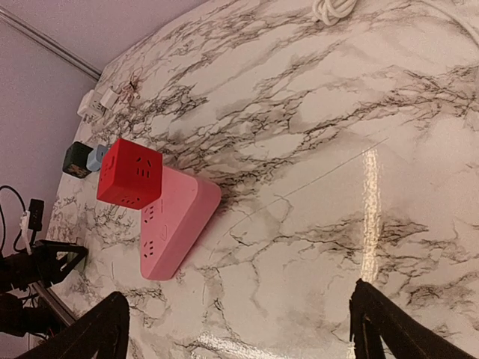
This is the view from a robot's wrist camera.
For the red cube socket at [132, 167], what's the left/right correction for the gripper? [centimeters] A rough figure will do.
11 cm to the left
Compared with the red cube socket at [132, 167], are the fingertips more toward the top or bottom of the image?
bottom
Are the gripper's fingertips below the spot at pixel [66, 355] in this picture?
no
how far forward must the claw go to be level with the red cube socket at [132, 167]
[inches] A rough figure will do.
7 in
